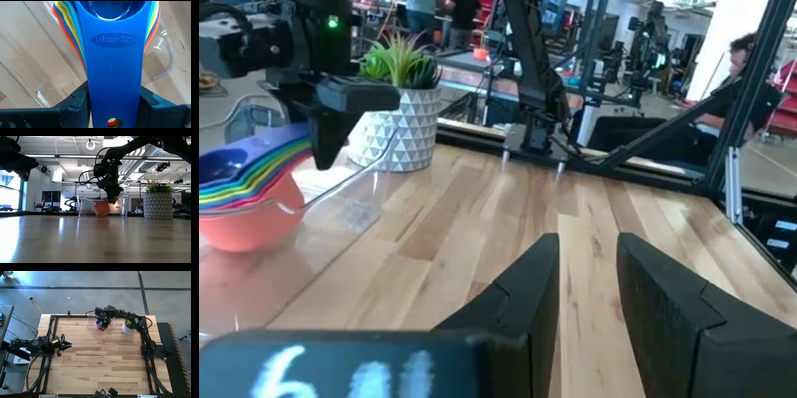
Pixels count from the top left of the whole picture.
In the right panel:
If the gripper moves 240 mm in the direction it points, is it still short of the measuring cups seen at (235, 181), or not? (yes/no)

No.

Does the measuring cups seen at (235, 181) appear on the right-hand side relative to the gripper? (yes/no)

No.

